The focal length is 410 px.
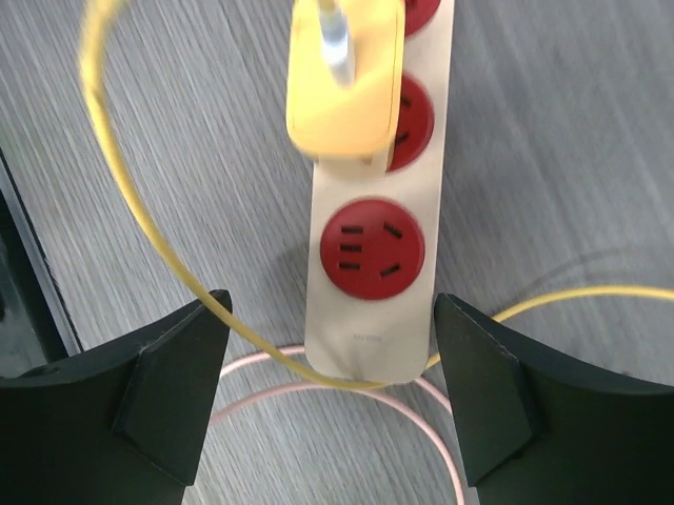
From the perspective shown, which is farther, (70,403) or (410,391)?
(410,391)

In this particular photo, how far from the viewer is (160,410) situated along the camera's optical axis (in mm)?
93

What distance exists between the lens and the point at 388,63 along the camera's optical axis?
0.096 metres

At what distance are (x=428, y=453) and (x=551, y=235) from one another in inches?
4.19

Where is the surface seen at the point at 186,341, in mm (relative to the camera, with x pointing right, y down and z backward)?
(-40, 23, -108)

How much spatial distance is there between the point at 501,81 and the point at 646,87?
0.053 meters

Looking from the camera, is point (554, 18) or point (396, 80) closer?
point (396, 80)

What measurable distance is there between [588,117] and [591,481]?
0.467ft

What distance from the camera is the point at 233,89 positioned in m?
0.180

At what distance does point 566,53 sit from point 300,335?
6.19 inches

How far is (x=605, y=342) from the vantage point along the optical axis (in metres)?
0.164

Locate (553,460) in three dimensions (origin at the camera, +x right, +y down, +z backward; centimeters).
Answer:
(3.7, 3.6, -7.0)

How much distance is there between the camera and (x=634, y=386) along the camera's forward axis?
0.223 ft

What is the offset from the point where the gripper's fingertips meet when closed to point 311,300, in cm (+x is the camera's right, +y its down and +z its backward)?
(-0.7, 0.0, -0.1)

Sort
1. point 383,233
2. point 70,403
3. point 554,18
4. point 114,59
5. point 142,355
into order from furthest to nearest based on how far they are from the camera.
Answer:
point 114,59 > point 554,18 > point 383,233 > point 142,355 > point 70,403

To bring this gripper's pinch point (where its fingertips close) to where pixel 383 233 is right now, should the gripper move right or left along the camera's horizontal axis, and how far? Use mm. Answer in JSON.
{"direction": "right", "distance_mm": 18}

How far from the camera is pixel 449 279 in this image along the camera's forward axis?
17.2 centimetres

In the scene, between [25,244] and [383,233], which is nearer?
[383,233]

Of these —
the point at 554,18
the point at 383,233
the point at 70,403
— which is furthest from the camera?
the point at 554,18

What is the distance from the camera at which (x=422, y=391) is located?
17.7 cm

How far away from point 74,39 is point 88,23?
0.010 metres

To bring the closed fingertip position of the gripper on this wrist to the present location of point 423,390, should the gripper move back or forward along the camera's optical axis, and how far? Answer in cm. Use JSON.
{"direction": "forward", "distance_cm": 2.8}

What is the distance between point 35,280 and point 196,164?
106mm

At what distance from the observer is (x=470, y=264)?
17.0cm

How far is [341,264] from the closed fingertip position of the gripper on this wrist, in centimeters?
1.6

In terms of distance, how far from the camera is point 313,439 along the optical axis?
0.611ft

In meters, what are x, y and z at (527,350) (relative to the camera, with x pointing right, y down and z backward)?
(0.042, 0.022, -0.092)
